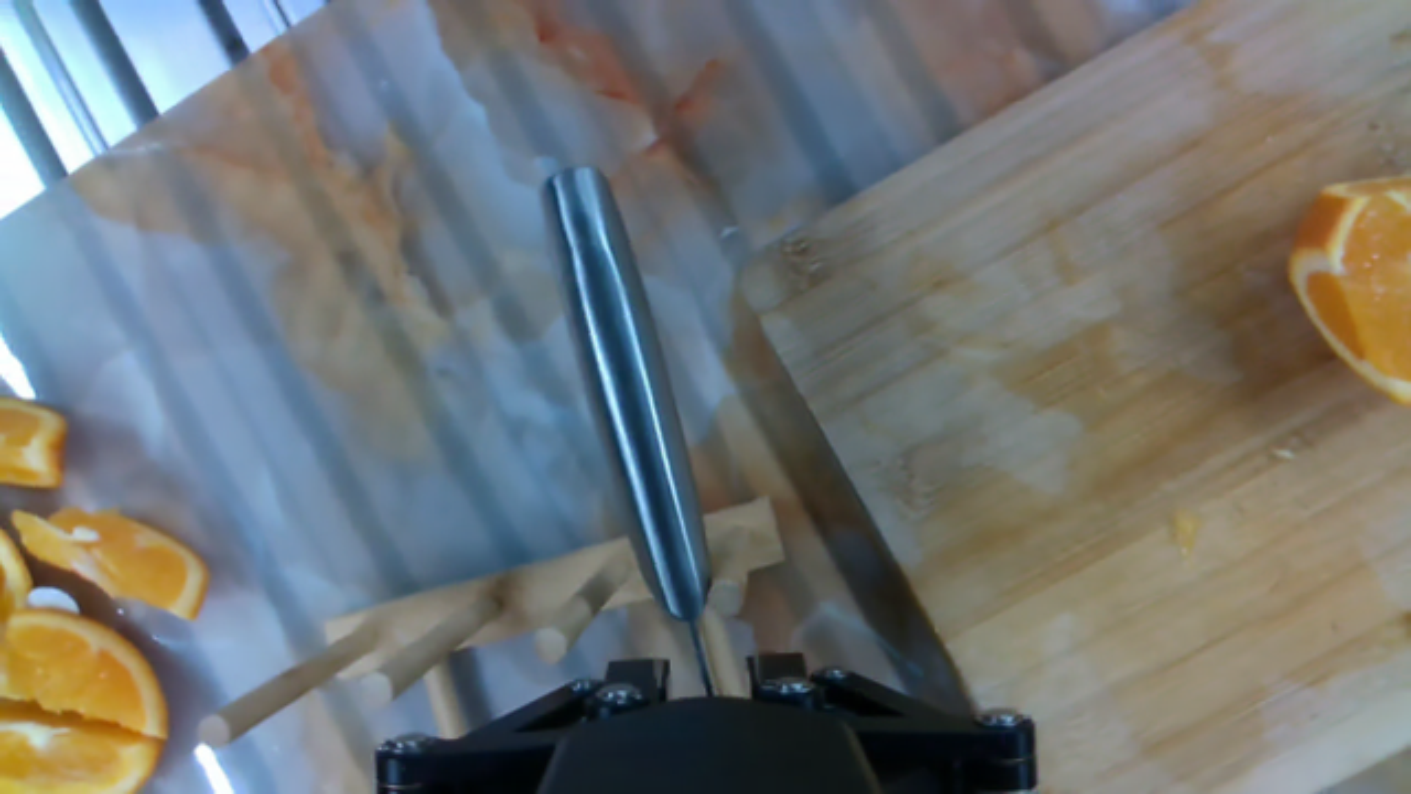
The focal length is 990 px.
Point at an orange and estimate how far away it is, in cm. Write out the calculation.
Position in the image: (104, 548)
Edge pixels: (96, 583), (125, 519)
Size in the image = sqrt((125 - 96)^2 + (583 - 519)^2) = 70 px
Physical size ≈ 2.3 cm
Distance from the camera = focal length * physical size / size in the image = 990 * 2.3 / 70 = 32.5 cm
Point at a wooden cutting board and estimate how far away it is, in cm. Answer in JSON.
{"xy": [1125, 455], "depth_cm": 31.2}
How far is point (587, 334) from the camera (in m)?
0.244
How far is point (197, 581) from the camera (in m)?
0.338
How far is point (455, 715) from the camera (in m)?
0.343
